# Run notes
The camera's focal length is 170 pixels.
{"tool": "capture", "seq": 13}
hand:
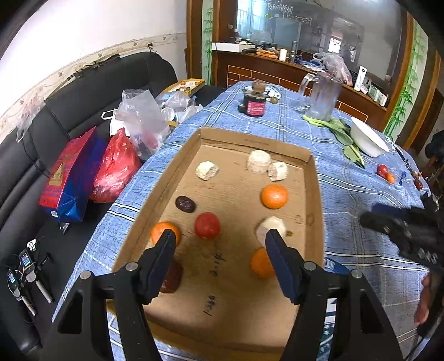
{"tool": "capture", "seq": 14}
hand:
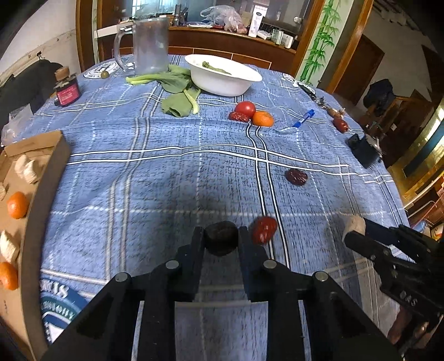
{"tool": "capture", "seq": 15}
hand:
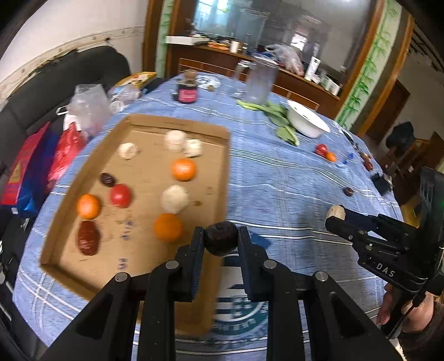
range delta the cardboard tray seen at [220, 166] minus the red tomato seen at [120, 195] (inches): 3.9
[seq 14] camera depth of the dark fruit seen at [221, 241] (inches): 4.3
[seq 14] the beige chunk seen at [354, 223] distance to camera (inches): 5.3
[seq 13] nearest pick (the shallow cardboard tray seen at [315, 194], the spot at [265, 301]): spot at [265, 301]
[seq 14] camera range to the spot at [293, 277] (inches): 2.5
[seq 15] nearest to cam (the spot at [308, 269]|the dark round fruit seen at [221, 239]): dark round fruit seen at [221, 239]
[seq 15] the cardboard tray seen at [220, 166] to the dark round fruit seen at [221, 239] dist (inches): 7.4
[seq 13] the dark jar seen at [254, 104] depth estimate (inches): 14.5
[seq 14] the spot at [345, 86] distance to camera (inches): 113.2
